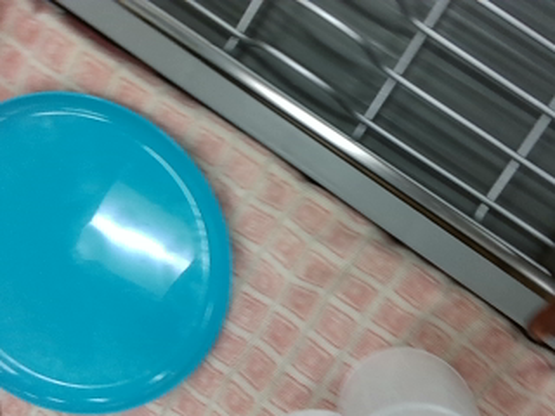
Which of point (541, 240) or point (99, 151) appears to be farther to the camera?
point (541, 240)

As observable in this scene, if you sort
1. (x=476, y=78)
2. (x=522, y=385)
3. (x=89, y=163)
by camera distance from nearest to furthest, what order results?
(x=522, y=385), (x=89, y=163), (x=476, y=78)

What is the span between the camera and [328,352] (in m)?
0.282

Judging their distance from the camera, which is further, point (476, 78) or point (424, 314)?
point (476, 78)

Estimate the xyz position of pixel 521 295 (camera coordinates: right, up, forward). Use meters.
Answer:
(0.108, -0.041, 0.246)

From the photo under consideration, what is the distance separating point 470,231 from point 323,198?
7.4cm

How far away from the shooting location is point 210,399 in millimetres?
296

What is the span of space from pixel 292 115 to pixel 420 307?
0.116 meters

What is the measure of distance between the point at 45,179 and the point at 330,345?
0.583 feet

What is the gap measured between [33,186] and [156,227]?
7.1 centimetres

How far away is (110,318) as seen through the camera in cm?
29.5

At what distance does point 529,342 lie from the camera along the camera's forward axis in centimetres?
26.0

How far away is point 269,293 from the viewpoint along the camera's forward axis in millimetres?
287

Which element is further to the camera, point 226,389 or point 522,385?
point 226,389

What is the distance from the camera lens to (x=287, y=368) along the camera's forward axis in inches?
11.25

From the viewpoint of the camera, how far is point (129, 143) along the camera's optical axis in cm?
28.0

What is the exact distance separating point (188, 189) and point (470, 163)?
171 mm

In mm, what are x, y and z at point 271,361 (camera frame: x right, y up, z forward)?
(-8, -84, 288)

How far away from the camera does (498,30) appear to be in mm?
319

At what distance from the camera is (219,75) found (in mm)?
255

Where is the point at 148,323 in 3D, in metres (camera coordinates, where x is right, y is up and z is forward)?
(-0.076, -0.064, 0.293)

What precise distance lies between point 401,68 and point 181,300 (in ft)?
0.623

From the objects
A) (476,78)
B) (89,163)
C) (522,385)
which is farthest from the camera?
(476,78)
